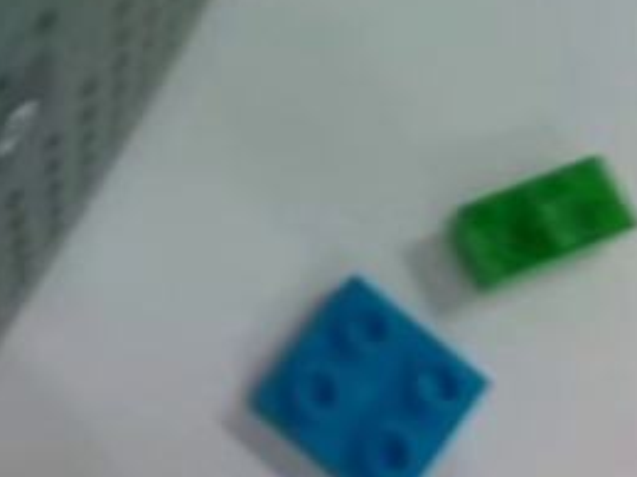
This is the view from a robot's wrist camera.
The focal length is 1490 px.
Which way, leftward or rightward in the camera's view, must the blue block at (370, 394) be slid to knock into the green block at (527, 227)?
=> rightward
Would the green block at (527, 227) have to move rightward in the image to sit directly above or below the blue block at (370, 394)?
=> no
